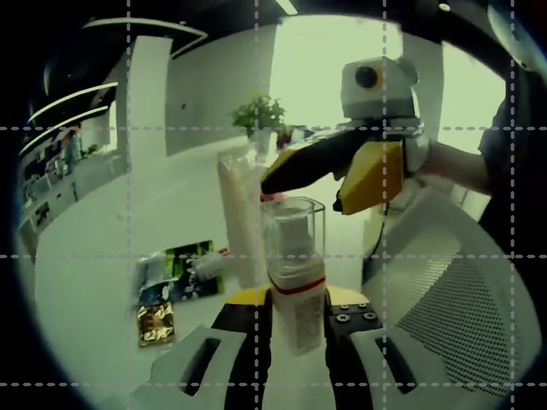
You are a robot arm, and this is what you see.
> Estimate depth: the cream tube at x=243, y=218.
It's about 0.146 m away.
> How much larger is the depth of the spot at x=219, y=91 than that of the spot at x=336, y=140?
Roughly 1.980 m farther from the camera.
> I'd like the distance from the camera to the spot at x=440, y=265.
I'd say 0.170 m.
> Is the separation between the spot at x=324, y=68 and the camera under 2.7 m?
Yes
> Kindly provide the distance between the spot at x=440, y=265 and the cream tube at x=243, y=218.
About 0.246 m, straight-line.
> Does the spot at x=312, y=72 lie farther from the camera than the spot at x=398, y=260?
Yes
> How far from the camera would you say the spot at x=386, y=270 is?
The spot at x=386, y=270 sits about 0.248 m away.
